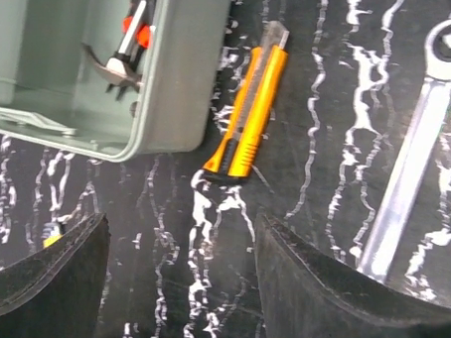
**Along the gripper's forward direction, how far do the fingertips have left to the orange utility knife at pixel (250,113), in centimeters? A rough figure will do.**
Still 18cm.

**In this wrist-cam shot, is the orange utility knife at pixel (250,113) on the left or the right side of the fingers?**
My answer: right.

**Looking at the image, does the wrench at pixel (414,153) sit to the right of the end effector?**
Yes.

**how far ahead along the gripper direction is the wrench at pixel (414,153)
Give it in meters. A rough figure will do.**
0.11m in the pointing direction.

